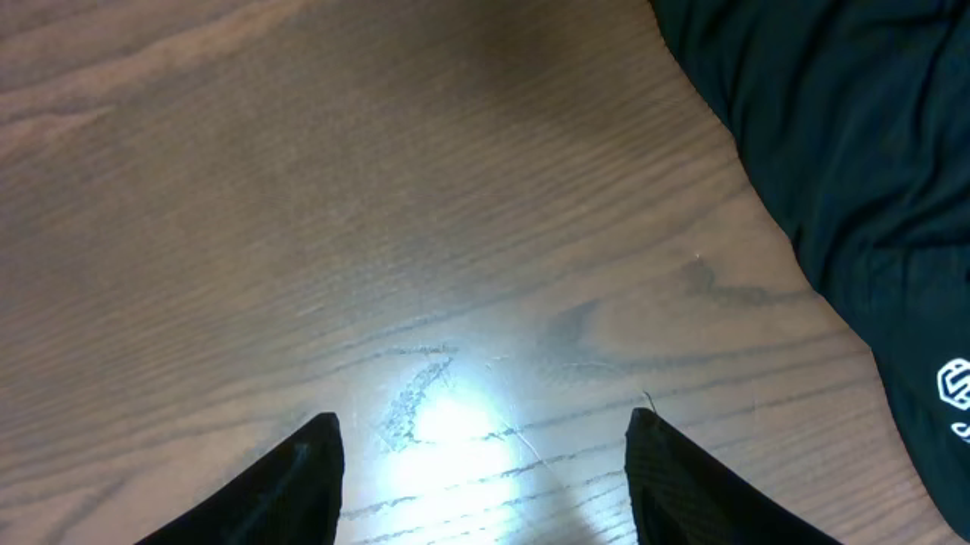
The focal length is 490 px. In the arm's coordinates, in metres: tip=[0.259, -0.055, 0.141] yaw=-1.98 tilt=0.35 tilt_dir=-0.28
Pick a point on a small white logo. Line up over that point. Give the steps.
Small white logo: pixel (955, 373)
Going straight down, the gripper lands at: (495, 313)
Error right in the image ≈ 0.215 m
Error up in the image ≈ -0.023 m
Image right, in the arm's axes = (cos(yaw), sin(yaw)) = (cos(-1.98), sin(-1.98)) = (-0.398, -0.917)
Image up, in the arm's axes = (-sin(yaw), cos(yaw)) = (0.917, -0.398)
Move = error right · image right + error up · image up = 0.215 · (-0.398, -0.917) + (-0.023) · (0.917, -0.398) = (-0.107, -0.188) m
Goal = tip + move = (0.259, -0.055) + (-0.107, -0.188) = (0.152, -0.243) m
Length of the move = √((-0.107)² + (-0.188)²) = 0.216 m
Already lined up (within 0.02 m)? 0.216 ≥ 0.02, so no
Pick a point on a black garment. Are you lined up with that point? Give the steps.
Black garment: pixel (829, 77)
Going straight down, the gripper lands at: (495, 313)
Error right in the image ≈ 0.151 m
Error up in the image ≈ 0.112 m
Image right, in the arm's axes = (cos(yaw), sin(yaw)) = (cos(-1.98), sin(-1.98)) = (-0.398, -0.917)
Image up, in the arm's axes = (-sin(yaw), cos(yaw)) = (0.917, -0.398)
Move = error right · image right + error up · image up = 0.151 · (-0.398, -0.917) + 0.112 · (0.917, -0.398) = (0.043, -0.183) m
Goal = tip + move = (0.259, -0.055) + (0.043, -0.183) = (0.302, -0.238) m
Length of the move = √(0.043² + (-0.183)²) = 0.188 m
Lined up (within 0.02 m)? 0.188 ≥ 0.02, so no
